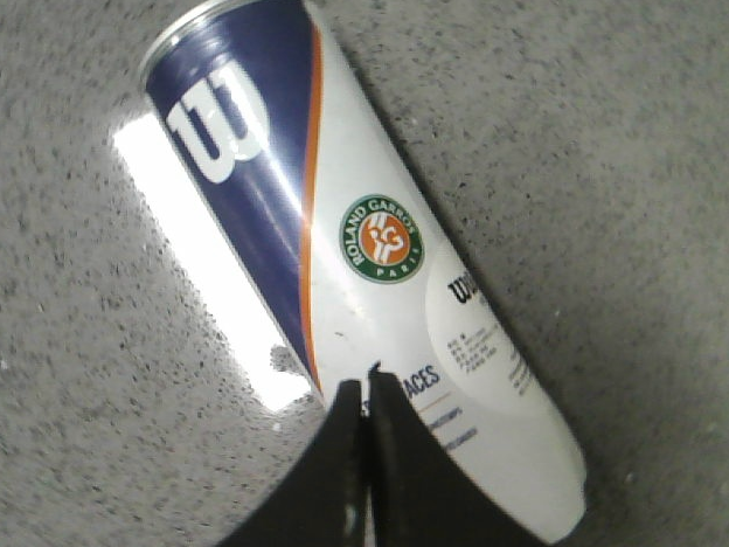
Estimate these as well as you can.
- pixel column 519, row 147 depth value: 10 inches
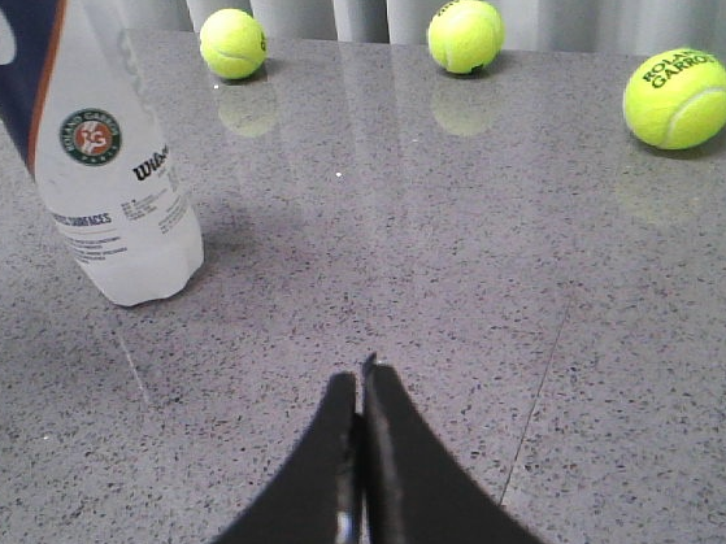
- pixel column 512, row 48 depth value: 25 inches
